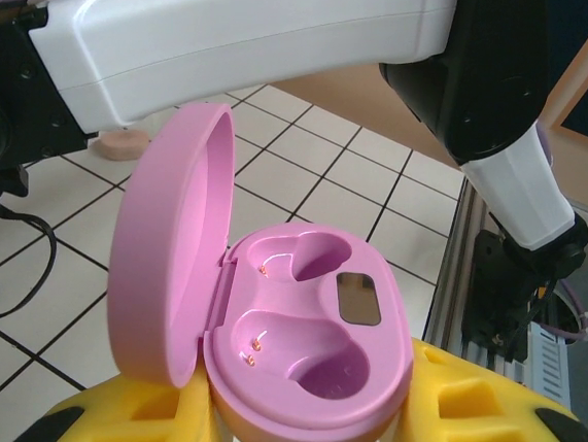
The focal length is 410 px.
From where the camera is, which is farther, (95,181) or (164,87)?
(95,181)

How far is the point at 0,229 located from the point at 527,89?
48.0 centimetres

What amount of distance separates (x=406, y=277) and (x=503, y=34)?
0.35 metres

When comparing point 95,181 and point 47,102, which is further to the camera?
point 95,181

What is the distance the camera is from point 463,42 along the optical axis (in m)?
0.19

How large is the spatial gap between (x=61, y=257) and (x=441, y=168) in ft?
1.91

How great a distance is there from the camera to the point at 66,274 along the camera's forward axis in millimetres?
398

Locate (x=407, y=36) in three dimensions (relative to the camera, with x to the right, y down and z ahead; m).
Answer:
(0.054, -0.088, 0.192)

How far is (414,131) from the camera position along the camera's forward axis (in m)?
0.77

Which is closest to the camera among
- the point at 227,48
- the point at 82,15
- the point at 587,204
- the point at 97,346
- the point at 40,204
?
the point at 82,15

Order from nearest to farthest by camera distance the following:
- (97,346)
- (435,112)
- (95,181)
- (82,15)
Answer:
(82,15), (435,112), (97,346), (95,181)

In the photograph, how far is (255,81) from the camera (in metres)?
0.19

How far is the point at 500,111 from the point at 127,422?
234mm

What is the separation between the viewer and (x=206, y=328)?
7.8cm

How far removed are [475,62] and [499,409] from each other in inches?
7.03

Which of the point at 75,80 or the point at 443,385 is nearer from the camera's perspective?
the point at 443,385

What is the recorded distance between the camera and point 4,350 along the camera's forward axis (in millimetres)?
336

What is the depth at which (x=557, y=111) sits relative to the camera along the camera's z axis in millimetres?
655

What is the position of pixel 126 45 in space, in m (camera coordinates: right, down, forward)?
(-0.067, -0.070, 0.161)

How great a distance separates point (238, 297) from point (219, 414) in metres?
0.02

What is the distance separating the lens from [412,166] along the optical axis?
683mm

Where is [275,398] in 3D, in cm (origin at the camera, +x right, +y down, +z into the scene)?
(-0.3, 2.8, 6.5)

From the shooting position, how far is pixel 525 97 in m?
0.22
